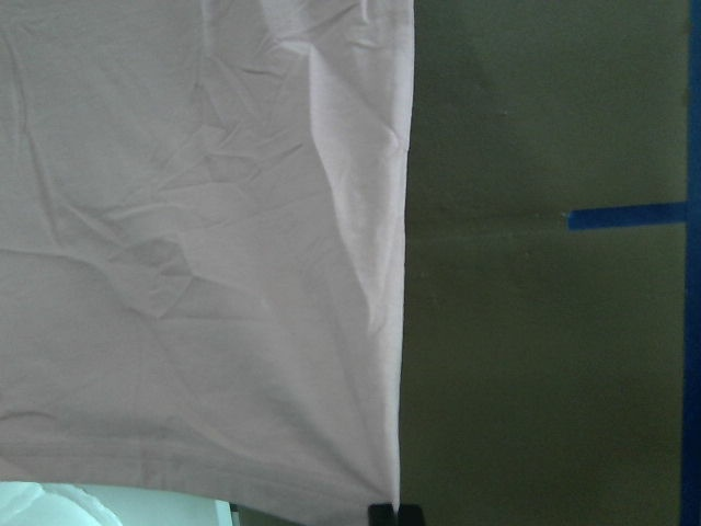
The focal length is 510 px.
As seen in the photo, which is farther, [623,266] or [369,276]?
[623,266]

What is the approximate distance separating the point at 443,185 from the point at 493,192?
0.026 m

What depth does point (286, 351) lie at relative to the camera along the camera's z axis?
21.3cm

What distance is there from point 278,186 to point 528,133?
0.126m

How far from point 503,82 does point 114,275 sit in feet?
0.701

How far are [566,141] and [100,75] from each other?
0.814ft

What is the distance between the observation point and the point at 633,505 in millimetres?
269

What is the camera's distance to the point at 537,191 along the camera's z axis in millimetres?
255

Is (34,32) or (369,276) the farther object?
(34,32)

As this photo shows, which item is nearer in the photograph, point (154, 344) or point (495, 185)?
point (154, 344)

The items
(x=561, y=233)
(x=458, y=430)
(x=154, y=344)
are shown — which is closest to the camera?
(x=154, y=344)

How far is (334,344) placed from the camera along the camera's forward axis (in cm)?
20.7

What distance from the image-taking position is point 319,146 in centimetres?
23.5

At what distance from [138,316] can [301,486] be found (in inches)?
4.44

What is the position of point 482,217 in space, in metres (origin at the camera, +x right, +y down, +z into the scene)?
(0.068, -0.023, 0.262)

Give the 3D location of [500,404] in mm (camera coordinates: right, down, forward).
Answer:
(81, 78, 276)

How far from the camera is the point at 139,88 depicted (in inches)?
10.63

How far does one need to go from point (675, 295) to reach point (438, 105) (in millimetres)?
151

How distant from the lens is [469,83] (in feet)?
0.827

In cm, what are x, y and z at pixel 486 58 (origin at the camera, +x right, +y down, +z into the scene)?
(6.6, -10.0, 24.9)

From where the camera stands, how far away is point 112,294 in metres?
0.247

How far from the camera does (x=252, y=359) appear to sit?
215mm

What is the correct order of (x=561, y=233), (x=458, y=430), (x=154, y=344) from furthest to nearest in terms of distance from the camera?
(x=458, y=430)
(x=561, y=233)
(x=154, y=344)
